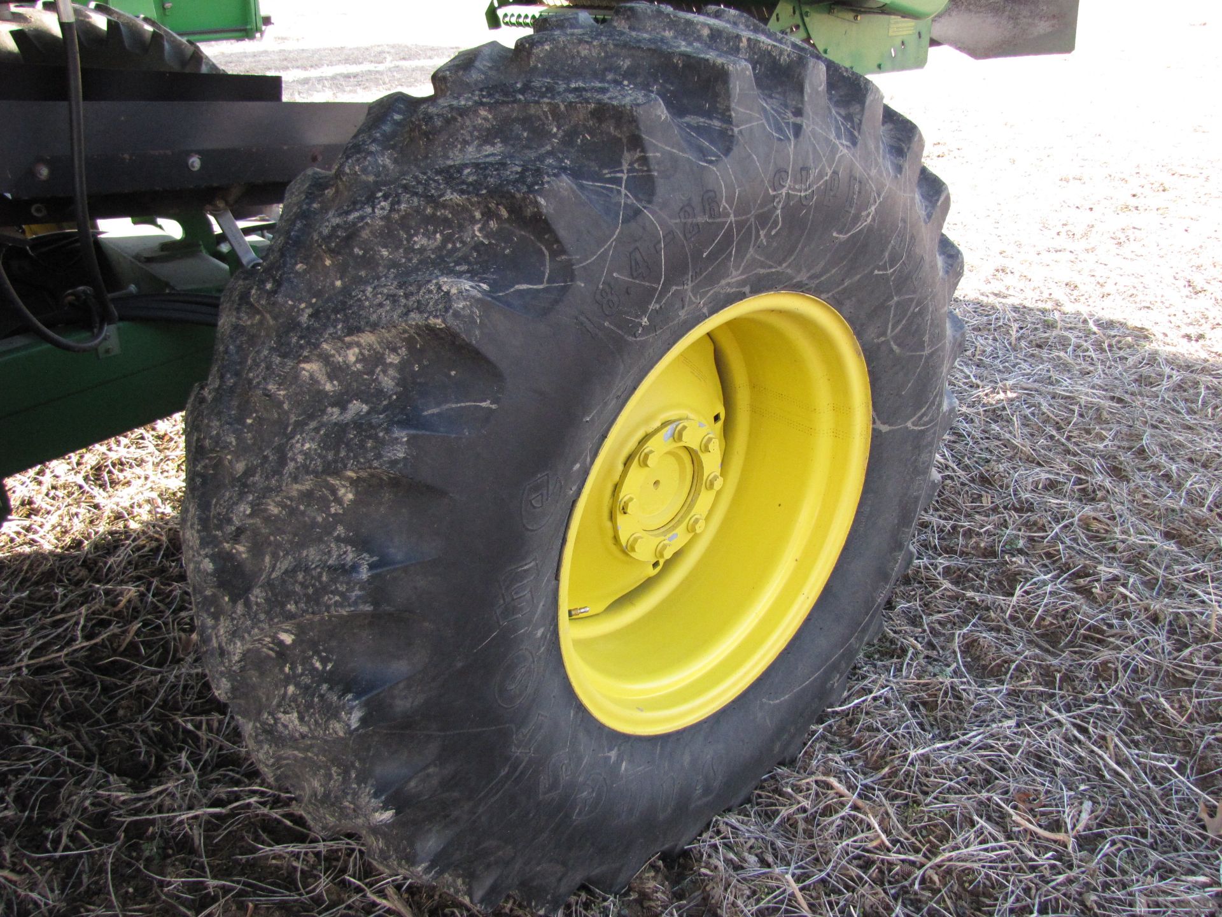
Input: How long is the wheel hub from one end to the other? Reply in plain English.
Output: The longest side of the wheel hub is approximately 0.27 metres.
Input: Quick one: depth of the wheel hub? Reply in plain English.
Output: Seen from the camera, the wheel hub lies at a depth of 2.38 metres.
